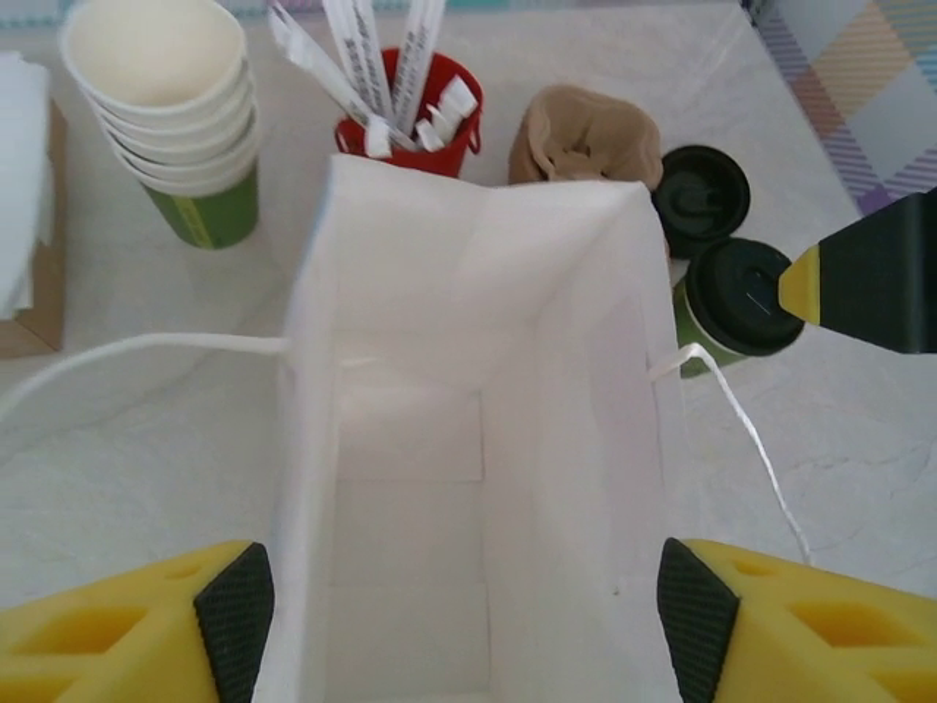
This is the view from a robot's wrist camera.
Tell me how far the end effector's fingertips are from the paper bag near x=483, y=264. ~16.7 centimeters.
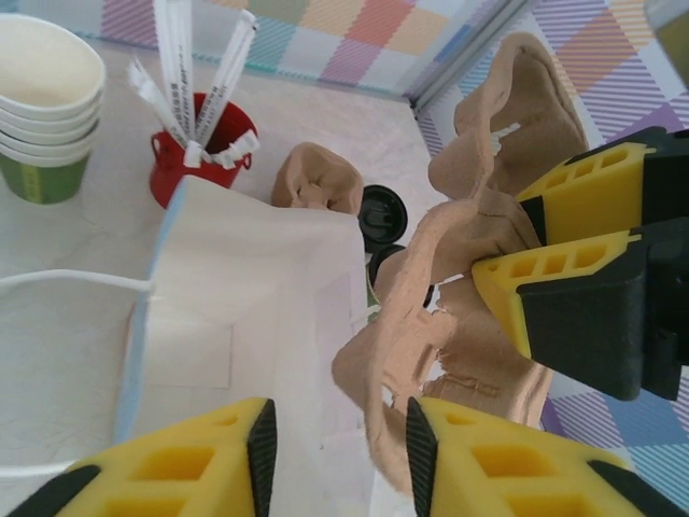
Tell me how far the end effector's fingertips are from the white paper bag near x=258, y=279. ~26.9 centimeters.
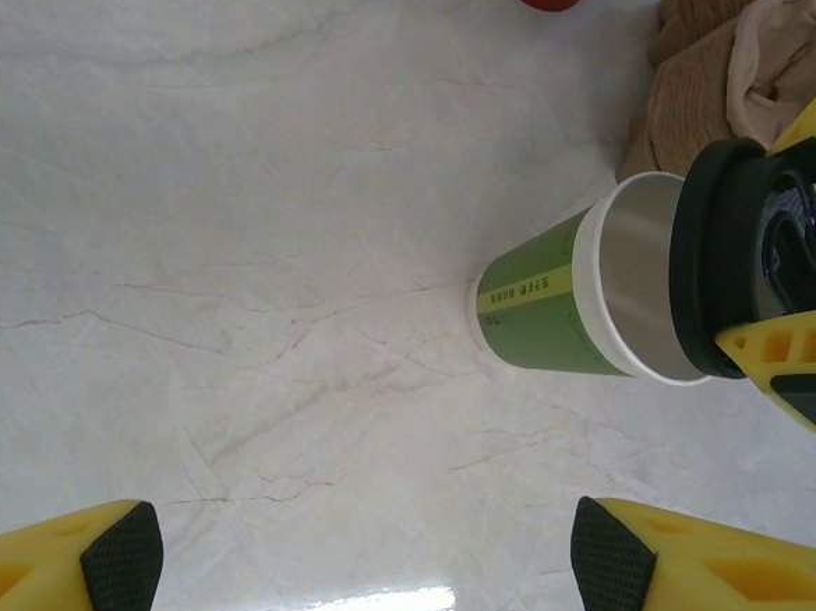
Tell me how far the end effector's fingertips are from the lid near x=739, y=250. ~15.5 centimeters.
